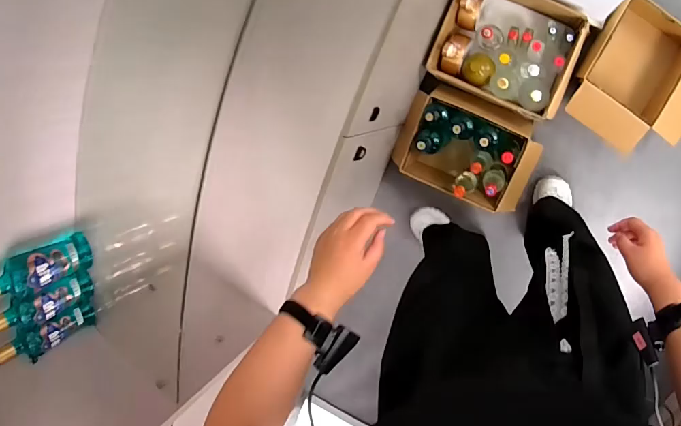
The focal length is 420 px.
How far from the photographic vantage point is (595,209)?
118.8 centimetres

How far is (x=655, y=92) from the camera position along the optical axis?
39.06 inches

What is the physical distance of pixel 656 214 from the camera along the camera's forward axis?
3.491 ft

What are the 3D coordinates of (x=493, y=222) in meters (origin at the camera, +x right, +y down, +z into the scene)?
(0.522, 0.035, 1.365)

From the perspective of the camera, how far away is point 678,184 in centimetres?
101.7

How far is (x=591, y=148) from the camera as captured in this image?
1106 mm

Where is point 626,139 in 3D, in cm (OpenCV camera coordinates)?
(82.9, -21.4, 100.6)

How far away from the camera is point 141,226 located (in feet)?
2.734

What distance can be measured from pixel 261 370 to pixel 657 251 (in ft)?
1.785

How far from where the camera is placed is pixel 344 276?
52.1 cm

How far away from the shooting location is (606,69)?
3.121 feet

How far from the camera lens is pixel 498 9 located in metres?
1.131

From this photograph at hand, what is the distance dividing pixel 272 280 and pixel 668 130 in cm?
122.2

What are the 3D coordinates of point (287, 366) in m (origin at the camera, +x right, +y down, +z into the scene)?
(-0.066, 0.174, 0.459)
